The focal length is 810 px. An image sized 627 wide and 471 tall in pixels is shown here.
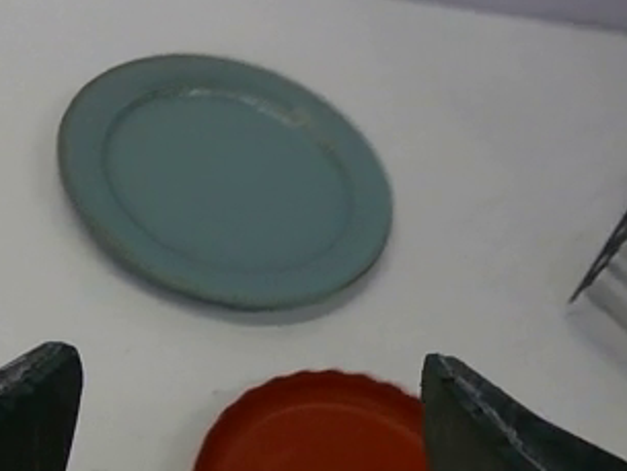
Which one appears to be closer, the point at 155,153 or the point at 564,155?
the point at 155,153

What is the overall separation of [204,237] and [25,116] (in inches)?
5.68

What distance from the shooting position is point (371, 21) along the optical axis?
2.390 ft

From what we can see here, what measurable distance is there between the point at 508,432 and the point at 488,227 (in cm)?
50.1

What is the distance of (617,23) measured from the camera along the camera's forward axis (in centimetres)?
88.1

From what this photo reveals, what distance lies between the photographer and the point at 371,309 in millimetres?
501

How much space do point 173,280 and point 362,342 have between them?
0.391ft

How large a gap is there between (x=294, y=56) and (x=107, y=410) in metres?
0.356

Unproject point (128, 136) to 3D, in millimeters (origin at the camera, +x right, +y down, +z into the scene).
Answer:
(-119, -63, 517)

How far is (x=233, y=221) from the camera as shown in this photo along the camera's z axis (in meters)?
0.501

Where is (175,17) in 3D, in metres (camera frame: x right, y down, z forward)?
(-0.108, -0.170, 0.637)

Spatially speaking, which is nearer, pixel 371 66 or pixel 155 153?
pixel 155 153

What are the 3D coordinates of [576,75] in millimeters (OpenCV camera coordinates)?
(250, -152, 789)

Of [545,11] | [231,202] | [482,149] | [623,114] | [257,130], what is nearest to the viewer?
[231,202]

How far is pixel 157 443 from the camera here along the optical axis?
39.4cm

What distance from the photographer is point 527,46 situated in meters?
0.794

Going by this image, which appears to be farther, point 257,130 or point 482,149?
point 482,149

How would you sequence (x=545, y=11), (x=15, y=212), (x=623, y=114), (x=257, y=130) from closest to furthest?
(x=15, y=212), (x=257, y=130), (x=623, y=114), (x=545, y=11)

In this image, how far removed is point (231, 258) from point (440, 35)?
37.3 centimetres

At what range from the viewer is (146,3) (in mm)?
636

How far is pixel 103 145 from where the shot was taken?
19.70 inches

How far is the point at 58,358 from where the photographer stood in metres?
0.136

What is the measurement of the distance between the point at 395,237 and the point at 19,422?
1.469 ft
